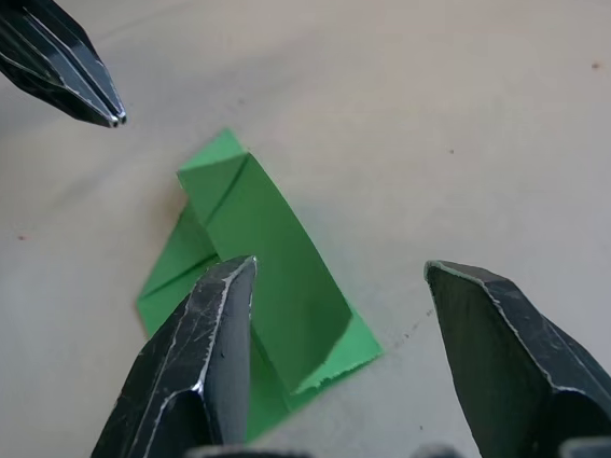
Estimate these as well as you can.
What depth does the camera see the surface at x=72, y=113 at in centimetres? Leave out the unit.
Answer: 15.8
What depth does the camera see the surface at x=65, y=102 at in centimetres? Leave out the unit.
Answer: 15.1
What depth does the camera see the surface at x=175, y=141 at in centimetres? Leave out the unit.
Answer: 21.3
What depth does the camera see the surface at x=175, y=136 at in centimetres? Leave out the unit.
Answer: 21.6
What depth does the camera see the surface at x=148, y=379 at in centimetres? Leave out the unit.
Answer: 6.1
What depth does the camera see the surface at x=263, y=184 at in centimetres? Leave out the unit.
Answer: 15.8
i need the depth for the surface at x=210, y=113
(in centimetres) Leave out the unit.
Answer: 21.8
